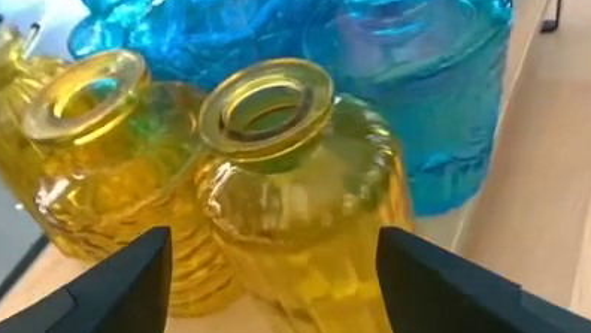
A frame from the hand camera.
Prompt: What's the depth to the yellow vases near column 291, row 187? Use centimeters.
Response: Its depth is about 11.9 centimeters.

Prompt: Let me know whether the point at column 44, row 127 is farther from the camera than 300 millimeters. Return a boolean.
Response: false

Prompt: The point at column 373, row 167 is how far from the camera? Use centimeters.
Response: Estimated at 12.2 centimeters.

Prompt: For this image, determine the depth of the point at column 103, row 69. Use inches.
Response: That's 6.0 inches.

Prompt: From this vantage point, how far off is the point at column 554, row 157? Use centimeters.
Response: Close to 25.6 centimeters.

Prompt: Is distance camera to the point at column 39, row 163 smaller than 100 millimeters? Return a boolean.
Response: false

